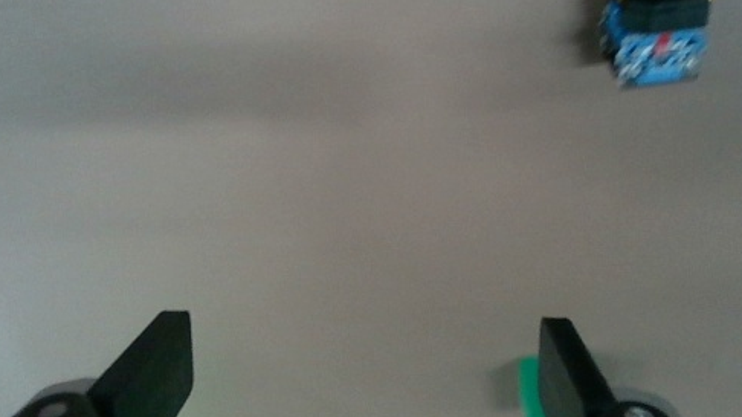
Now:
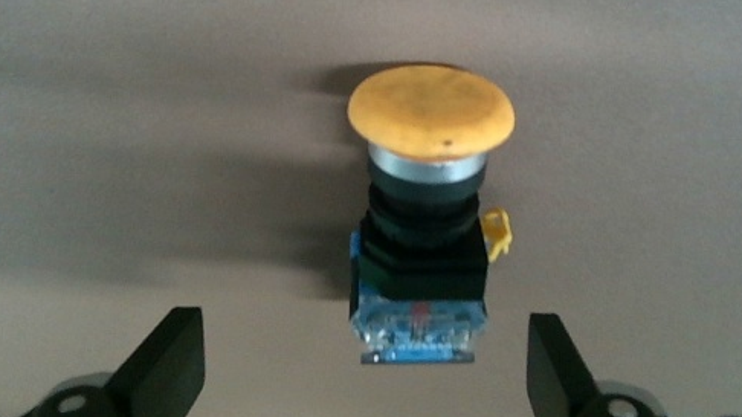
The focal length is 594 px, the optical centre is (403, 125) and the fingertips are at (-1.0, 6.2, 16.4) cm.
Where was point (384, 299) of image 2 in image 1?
[640, 35]
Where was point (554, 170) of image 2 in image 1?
out of view
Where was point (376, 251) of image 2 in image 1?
[632, 4]
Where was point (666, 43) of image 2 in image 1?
out of view
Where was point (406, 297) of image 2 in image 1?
[656, 31]
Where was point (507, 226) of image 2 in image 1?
out of view
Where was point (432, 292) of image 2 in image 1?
[673, 24]
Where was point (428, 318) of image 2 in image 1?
[668, 46]
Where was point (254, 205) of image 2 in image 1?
[531, 2]
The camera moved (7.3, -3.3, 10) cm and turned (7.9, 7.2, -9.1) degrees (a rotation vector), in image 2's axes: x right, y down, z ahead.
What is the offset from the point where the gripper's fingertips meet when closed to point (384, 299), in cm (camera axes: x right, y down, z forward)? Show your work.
Match in image 1: (640, 35)
Lens distortion: small
Corrected for the turn = (640, 35) rotated by (-7.9, -7.2, 9.1) degrees = (560, 150)
Shift in x = 560 - 384 = 176 px
Pixels from centre = 560 - 403 = 157 px
Depth = (focal length · move right - pixels from centre · move ahead) / shift = (594 · 7.3 - 157 · 10) / 176 = (4336.2 - 1570) / 176 = 2766.2 / 176 = 15.7 cm
Right of the camera = (x - centre x) · depth / focal length = (384 - 403) · 15.7 / 594 = -0.5 cm
Down from the camera = (y - centre y) · depth / focal length = (299 - 125) · 15.7 / 594 = 4.6 cm
From the fingertips = (right, down, depth) - fingertips = (-0.5, 4.6, 15.7) - (-1.0, 6.2, 16.4) = (0.5, -1.6, -0.7) cm
Would closing now pinch that exact spot? maybe
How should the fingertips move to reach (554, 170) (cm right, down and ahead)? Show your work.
Match in image 1: out of view, so can't triangulate
Depth by eye ≈ 16.8 cm
Right of the camera = (x - centre x) · depth / focal length = (554 - 403) · 16.8 / 594 = 4.3 cm
Down from the camera = (y - centre y) · depth / focal length = (170 - 125) · 16.8 / 594 = 1.3 cm
From the fingertips = (right, down, depth) - fingertips = (4.3, 1.3, 16.8) - (-1.0, 6.2, 16.4) = (5.3, -4.9, 0.4) cm
Would closing now pinch that exact spot? no
